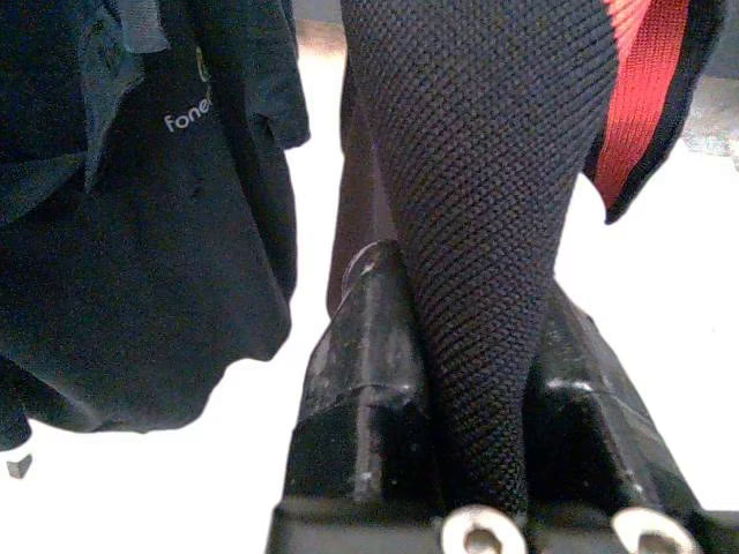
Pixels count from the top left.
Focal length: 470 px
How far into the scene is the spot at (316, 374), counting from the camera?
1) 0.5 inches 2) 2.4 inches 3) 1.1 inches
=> 2
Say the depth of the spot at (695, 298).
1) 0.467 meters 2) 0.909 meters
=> 2
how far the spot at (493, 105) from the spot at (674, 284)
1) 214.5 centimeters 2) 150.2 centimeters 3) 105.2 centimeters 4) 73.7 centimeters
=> 3
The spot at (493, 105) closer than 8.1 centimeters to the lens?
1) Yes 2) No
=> 1
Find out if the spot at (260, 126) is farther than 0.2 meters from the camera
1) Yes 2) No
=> 1
